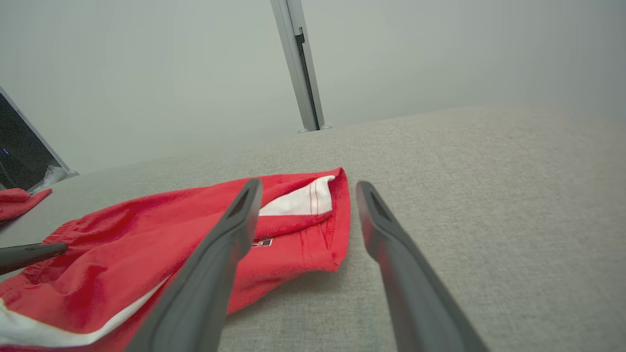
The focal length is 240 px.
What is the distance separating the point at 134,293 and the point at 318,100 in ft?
1.929

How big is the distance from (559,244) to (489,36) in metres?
0.560

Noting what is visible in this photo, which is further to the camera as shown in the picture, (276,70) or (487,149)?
(276,70)

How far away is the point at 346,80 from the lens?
2.029 ft

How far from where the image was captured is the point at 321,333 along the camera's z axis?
146 millimetres

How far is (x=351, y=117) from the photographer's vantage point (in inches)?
26.55

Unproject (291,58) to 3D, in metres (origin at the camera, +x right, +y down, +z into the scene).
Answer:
(-0.052, -0.294, 0.606)

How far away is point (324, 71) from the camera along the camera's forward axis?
612 mm

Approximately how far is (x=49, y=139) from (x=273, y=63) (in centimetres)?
92.7

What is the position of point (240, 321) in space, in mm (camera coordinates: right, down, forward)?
(-49, 102, 161)

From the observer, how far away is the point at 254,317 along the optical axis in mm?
162

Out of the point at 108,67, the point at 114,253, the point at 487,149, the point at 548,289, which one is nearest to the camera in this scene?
the point at 548,289

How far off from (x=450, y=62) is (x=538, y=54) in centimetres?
19.6

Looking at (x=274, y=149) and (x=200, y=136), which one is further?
(x=200, y=136)

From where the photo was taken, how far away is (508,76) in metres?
0.563

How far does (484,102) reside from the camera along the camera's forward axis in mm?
603

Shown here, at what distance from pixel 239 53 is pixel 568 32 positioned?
2.510 ft

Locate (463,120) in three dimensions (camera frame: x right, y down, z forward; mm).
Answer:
(211, -74, 328)

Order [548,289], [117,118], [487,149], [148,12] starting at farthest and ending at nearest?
[117,118]
[148,12]
[487,149]
[548,289]

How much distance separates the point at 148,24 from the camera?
0.591m

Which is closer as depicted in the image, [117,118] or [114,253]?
[114,253]

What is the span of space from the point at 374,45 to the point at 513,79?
1.154 feet

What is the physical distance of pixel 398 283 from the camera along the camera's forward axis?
0.066 metres
